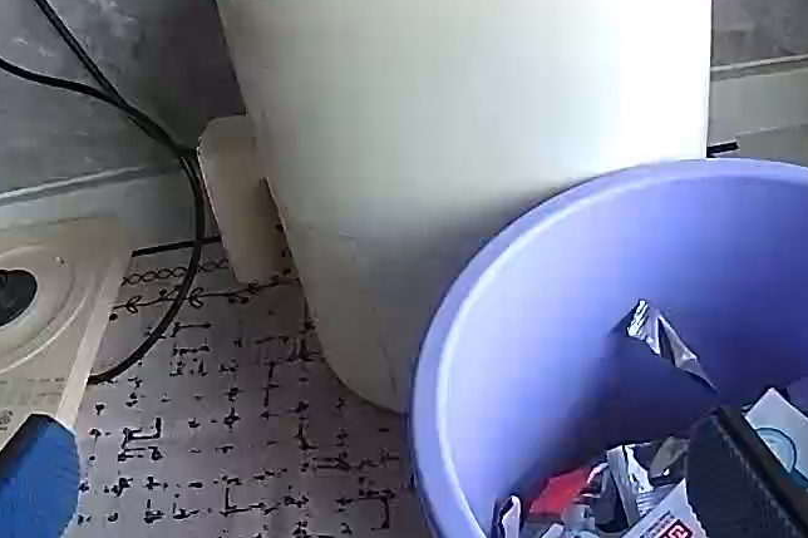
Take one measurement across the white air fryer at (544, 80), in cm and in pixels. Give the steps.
True span ~ 18.9 cm
Endpoints: (260, 158), (709, 35)
Span in pixels = sqrt((709 - 260)**2 + (158 - 35)**2) = 466 px
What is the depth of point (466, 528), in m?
0.176
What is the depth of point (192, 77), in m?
0.517
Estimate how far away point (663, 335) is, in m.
0.289
